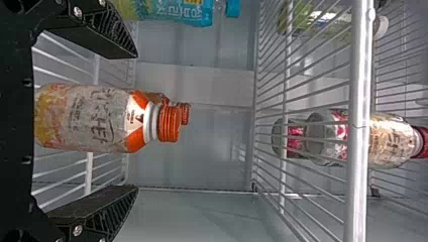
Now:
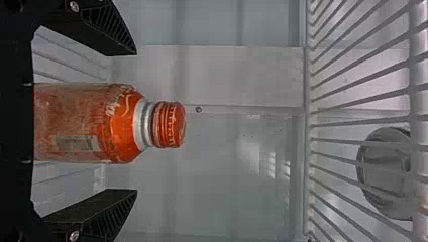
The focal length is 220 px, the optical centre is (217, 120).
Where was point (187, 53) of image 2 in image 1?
[183, 71]
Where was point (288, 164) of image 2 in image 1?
[243, 141]
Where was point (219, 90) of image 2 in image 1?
[203, 94]
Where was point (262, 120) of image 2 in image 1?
[227, 114]
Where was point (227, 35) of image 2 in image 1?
[208, 60]
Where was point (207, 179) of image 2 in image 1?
[194, 150]
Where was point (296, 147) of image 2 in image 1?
[248, 131]
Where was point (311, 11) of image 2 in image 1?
[260, 50]
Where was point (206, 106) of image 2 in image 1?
[194, 104]
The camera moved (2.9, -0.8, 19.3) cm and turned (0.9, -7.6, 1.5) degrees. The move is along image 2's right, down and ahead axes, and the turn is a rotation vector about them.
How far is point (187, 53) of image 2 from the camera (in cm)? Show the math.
Match in image 1: (183, 71)
Lens distortion: small
Corrected for the turn = (183, 71) rotated by (-0.9, 7.6, -1.5) degrees = (211, 76)
Shift in x = 211 - 187 = 24 px
Pixels from centre = 211 - 217 = -6 px
Depth = (focal length * move right - pixels from centre * move ahead) / shift = (220 * 2.9 - (-6) * 19.3) / 24 = (638 - (-115.8)) / 24 = 753.8 / 24 = 31.4 cm
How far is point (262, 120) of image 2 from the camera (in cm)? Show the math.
Match in image 1: (227, 114)
Lens distortion: small
Corrected for the turn = (227, 114) rotated by (-0.9, 7.6, -1.5) degrees = (256, 117)
Shift in x = 256 - 262 = -6 px, too small to triangulate
Depth by eye ~ 31.1 cm
